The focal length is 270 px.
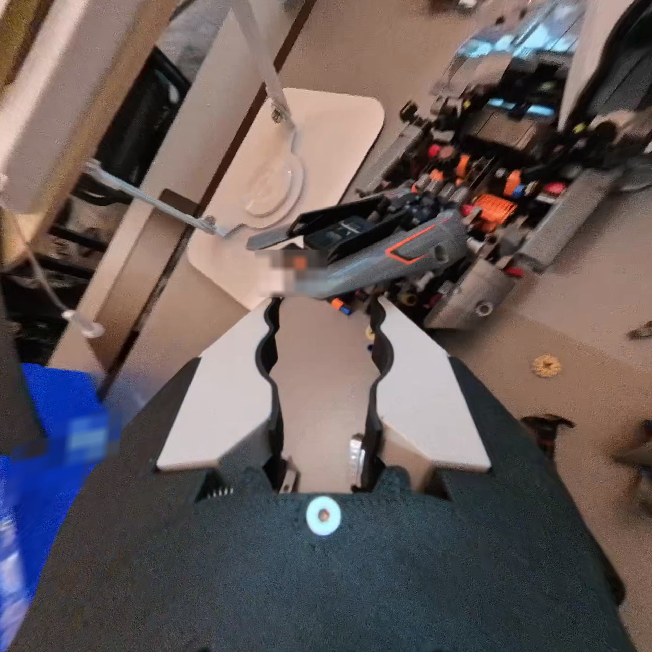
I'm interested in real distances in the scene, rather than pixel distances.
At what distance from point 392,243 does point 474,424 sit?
0.258ft

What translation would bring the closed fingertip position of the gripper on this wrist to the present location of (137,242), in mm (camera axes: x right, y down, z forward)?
(-274, -106, 246)

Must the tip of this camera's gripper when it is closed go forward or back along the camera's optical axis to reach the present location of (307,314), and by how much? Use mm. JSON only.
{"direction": "forward", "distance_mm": 94}

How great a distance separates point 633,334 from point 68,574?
0.235 metres

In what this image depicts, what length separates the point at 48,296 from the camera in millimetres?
1530

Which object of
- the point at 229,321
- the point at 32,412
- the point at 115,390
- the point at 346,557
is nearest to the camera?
the point at 346,557

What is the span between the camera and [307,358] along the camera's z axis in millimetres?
237

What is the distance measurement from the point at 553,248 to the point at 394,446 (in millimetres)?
125

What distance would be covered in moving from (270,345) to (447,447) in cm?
6.6

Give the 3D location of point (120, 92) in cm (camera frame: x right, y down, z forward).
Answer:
(-11.0, -12.5, 14.6)

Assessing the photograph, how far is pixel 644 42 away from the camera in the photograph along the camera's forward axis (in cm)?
13.2

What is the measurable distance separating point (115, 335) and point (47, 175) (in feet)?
0.949

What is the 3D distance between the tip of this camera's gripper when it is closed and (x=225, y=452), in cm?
10.2

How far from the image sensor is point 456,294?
14.5 centimetres

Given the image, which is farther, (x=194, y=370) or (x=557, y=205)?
(x=557, y=205)

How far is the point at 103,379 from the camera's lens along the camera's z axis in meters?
0.369

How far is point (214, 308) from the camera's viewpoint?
0.300 metres

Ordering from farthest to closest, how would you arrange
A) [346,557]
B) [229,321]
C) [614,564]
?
[229,321], [614,564], [346,557]

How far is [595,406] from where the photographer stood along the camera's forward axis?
0.151m

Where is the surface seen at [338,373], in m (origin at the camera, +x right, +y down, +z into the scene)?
(0.010, 0.038, 0.222)

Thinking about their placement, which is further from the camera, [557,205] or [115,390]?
[115,390]

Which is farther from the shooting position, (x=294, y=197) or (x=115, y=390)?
(x=115, y=390)

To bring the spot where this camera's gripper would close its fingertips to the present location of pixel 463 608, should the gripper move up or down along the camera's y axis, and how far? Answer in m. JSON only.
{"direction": "down", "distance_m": 0.056}

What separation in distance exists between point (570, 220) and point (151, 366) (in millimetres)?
393

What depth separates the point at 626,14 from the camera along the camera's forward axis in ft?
0.364

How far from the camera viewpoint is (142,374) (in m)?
0.334

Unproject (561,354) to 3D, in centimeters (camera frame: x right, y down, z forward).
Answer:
(13.9, 1.7, 16.2)
